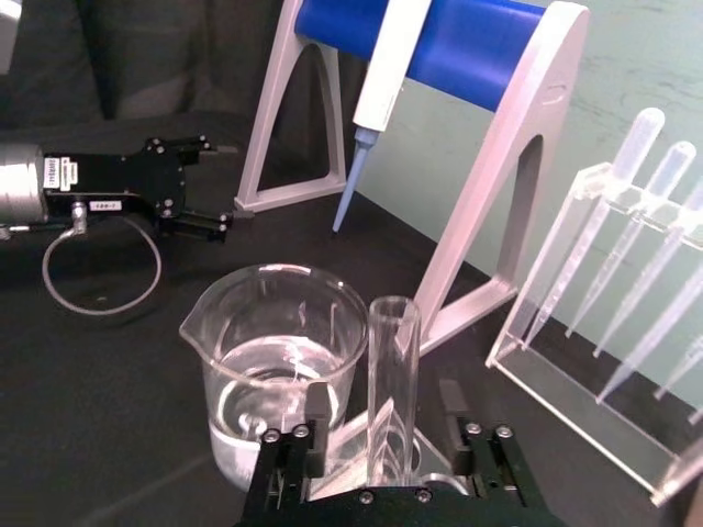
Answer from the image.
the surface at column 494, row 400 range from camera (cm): 35.8
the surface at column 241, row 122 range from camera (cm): 76.2
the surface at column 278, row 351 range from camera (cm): 29.6
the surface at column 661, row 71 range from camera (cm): 55.4
